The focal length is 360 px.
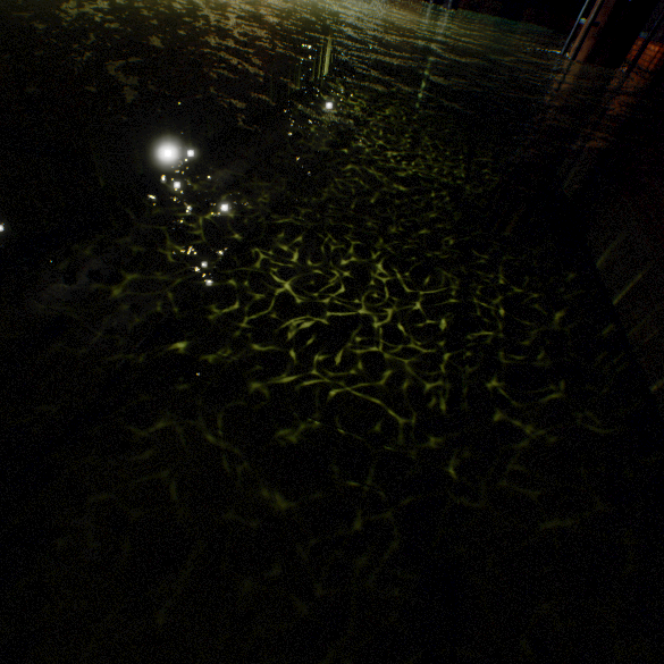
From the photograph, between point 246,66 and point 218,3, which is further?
point 246,66

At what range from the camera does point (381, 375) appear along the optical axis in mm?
6303

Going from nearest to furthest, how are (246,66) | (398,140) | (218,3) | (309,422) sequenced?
(309,422) → (218,3) → (246,66) → (398,140)

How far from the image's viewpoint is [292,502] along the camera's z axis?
15.2 feet

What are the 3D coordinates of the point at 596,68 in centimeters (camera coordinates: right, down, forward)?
(526, -526, 720)

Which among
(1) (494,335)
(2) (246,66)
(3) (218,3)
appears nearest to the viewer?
(1) (494,335)

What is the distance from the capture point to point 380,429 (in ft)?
17.6

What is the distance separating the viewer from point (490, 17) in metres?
17.9

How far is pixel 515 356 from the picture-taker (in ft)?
21.6

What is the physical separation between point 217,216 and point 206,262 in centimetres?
168

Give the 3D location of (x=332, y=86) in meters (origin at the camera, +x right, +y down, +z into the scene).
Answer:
(-0.02, -11.54, 16.74)

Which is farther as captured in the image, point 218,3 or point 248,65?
point 248,65

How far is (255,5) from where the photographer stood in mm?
9542

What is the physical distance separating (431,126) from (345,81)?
6.30m

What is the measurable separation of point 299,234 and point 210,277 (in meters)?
2.62

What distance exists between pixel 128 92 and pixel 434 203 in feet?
27.8

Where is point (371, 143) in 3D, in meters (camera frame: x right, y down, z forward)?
(1.57, -7.54, 14.34)

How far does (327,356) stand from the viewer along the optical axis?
6.39 metres

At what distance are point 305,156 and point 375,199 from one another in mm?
2843

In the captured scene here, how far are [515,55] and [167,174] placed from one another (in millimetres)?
20094

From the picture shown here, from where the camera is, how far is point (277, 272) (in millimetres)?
7734

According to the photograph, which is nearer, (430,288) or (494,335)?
(494,335)

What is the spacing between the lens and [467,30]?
1848cm
